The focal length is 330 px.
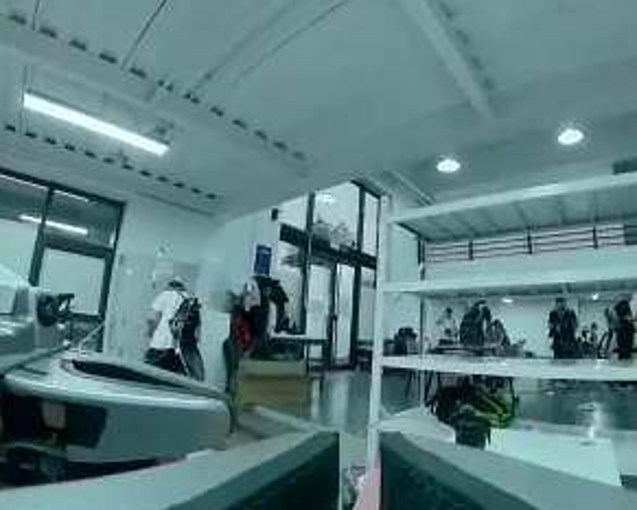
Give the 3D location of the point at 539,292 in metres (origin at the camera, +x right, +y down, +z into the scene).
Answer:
(1.351, 0.221, 1.758)

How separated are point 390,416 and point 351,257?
3843mm

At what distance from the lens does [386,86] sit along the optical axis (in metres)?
2.317

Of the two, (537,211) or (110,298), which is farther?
(110,298)

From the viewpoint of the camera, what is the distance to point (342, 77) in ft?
7.505

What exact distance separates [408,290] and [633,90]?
2.066 metres

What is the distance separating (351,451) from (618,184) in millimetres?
2610

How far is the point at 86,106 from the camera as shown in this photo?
2.735 m

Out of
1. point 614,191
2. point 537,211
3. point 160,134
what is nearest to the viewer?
point 614,191

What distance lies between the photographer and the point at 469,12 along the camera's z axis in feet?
5.095

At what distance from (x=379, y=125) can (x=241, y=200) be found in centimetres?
240.0

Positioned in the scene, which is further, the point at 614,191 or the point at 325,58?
the point at 325,58

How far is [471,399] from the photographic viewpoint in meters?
1.564

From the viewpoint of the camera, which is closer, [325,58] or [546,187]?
[546,187]

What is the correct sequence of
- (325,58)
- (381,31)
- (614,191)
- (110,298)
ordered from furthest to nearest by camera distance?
(110,298) > (325,58) > (381,31) > (614,191)

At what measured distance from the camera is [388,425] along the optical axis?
65.21 inches

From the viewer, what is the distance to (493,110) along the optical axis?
2199mm

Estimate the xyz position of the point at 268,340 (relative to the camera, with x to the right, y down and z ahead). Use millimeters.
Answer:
(-701, 1160, 4465)

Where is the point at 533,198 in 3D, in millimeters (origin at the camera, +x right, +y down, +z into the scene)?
(1049, -295, 1426)

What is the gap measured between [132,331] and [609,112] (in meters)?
4.887

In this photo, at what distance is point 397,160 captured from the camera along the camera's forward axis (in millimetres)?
2879

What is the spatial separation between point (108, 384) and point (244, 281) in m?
5.035

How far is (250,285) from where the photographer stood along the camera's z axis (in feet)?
16.421
